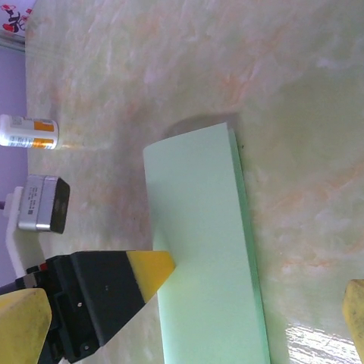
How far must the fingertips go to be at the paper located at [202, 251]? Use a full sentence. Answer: The gap between the jaw tips and the paper located at [202, 251] is about 13.0 centimetres.
